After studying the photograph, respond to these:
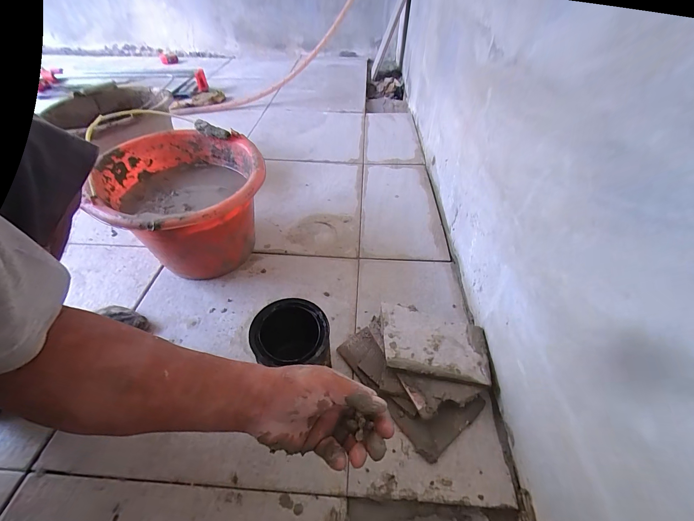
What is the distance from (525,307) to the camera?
35.6 centimetres

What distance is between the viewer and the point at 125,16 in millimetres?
1921

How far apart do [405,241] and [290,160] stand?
49.8cm

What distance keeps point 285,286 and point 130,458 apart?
32.8 cm

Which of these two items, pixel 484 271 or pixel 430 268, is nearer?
pixel 484 271

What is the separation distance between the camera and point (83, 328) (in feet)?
0.850

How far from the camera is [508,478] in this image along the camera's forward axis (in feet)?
1.219

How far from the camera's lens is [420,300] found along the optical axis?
57.1cm

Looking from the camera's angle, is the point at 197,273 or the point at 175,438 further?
the point at 197,273

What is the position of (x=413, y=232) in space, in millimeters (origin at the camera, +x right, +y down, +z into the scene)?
(158, -67, 709)

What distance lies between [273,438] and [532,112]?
45.4cm

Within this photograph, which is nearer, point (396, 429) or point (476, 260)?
point (396, 429)

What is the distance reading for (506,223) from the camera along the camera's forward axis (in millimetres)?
409

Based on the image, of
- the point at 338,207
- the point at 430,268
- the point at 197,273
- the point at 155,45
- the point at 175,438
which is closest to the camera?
the point at 175,438

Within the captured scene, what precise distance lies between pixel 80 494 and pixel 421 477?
0.413 m

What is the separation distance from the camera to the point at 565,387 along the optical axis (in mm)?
284

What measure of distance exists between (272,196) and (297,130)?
38.5 cm

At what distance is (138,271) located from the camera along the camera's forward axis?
604mm

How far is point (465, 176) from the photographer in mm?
587

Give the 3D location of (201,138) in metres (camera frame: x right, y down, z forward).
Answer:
(-0.296, -0.249, 0.607)

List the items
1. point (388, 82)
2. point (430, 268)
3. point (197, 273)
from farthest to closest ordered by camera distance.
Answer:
point (388, 82) > point (430, 268) > point (197, 273)

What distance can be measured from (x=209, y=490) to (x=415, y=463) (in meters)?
0.257

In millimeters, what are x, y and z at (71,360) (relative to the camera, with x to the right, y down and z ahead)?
(-223, 81, 241)
